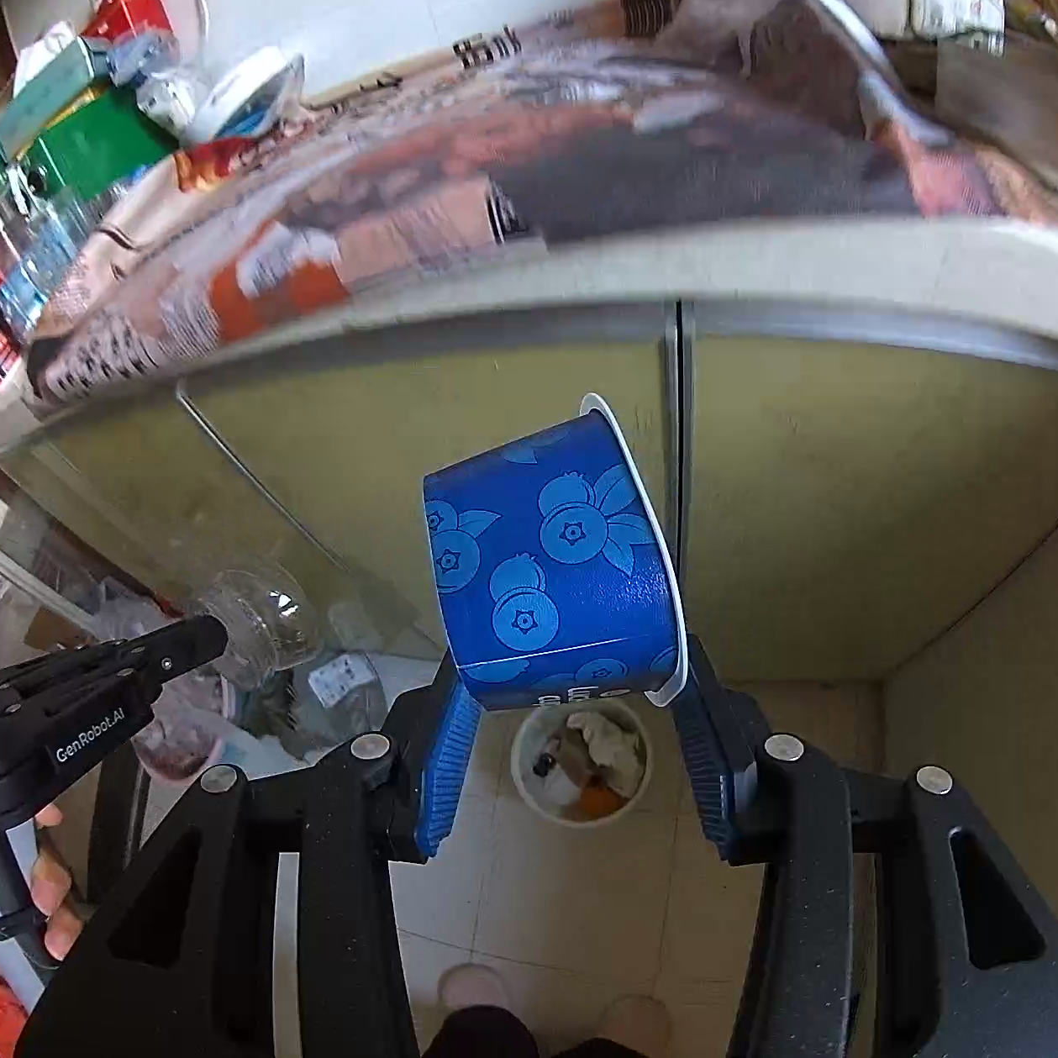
A grasp on the cup located at (550, 559) requires a jaw opening of about 40 millimetres.
Along the camera's viewing axis, the cup located at (550, 559) is 87 millimetres out.
